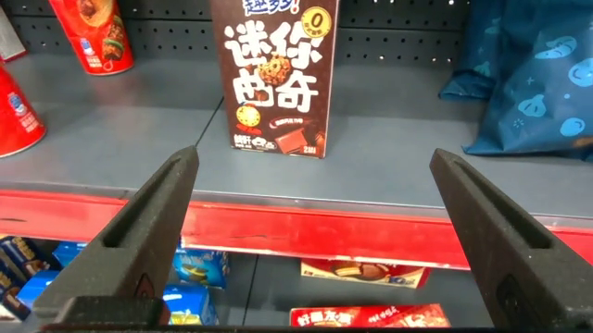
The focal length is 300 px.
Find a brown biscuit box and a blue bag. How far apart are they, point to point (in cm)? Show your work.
Brown biscuit box: pixel (274, 33), depth ≈ 23.4 cm
Blue bag: pixel (538, 117), depth ≈ 26.1 cm
Offset across the image ≈ 23.7 cm
Depth offset = 26.1 − 23.4 = 2.7 cm
Distance = √(offset across the image² + depth offset²) = √(23.7² + 2.7²) = 23.9 cm
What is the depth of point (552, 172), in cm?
26.9
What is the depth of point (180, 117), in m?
0.349
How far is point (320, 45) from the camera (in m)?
0.231
